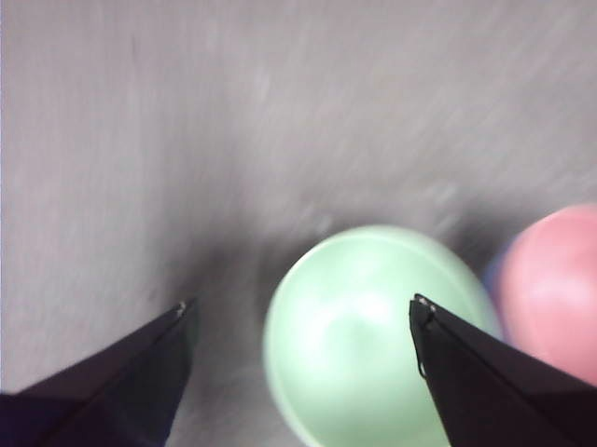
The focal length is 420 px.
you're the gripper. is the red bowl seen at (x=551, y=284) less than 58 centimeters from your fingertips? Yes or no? Yes
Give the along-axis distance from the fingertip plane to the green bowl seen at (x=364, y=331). 168 millimeters
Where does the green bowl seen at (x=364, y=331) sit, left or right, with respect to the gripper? Right
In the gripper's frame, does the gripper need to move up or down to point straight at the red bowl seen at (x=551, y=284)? Down
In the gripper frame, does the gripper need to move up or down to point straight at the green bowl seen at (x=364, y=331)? Down
